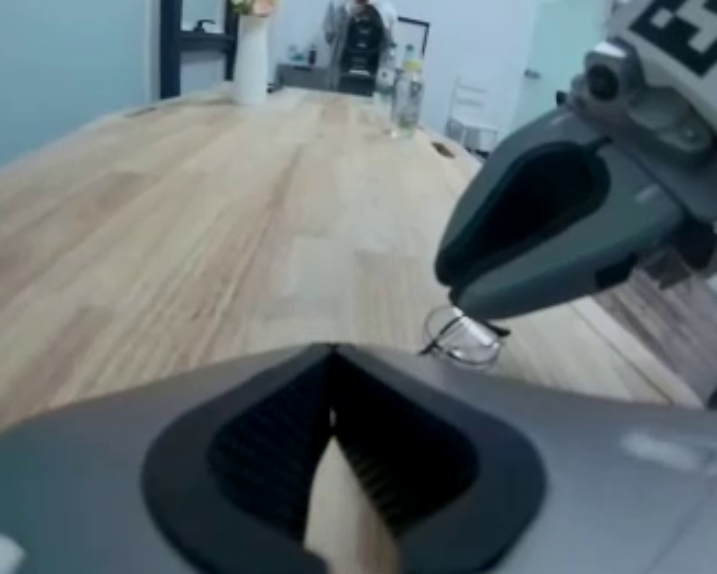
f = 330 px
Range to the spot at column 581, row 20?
2358 mm.
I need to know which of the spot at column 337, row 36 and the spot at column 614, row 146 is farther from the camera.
The spot at column 337, row 36.
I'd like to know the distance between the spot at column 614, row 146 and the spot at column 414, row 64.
621 mm.
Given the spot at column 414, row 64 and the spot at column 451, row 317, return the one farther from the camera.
The spot at column 414, row 64.
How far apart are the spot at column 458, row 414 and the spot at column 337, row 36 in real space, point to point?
2373 mm.
